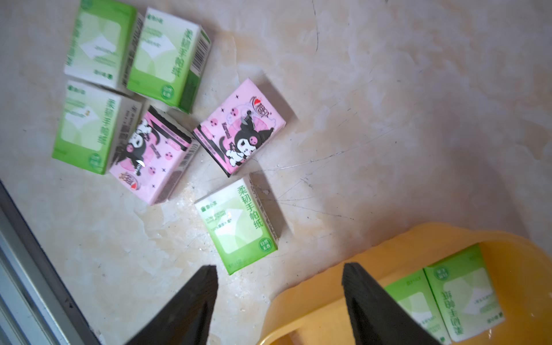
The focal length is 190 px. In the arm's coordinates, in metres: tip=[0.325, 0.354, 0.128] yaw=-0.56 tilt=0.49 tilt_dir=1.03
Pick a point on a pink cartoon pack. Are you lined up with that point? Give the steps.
Pink cartoon pack: at (244, 122)
Spot straight below the gripper: (279, 223)
Error right in the image ≈ -0.033 m
Error up in the image ≈ 0.095 m
Image right, in the arm's axes = (cos(yaw), sin(yaw)) = (cos(-0.56), sin(-0.56)) = (0.847, -0.531)
Image up, in the arm's axes = (-sin(yaw), cos(yaw)) = (0.531, 0.847)
Move = error right × image right + error up × image up = -0.033 × (0.847, -0.531) + 0.095 × (0.531, 0.847) = (0.022, 0.098) m
Target = tip + move = (0.325, 0.354) + (0.022, 0.098) = (0.347, 0.452) m
Distance to move = √(0.022² + 0.098²) = 0.100 m
Lined up (within 0.02 m)? 0.100 ≥ 0.02, so no
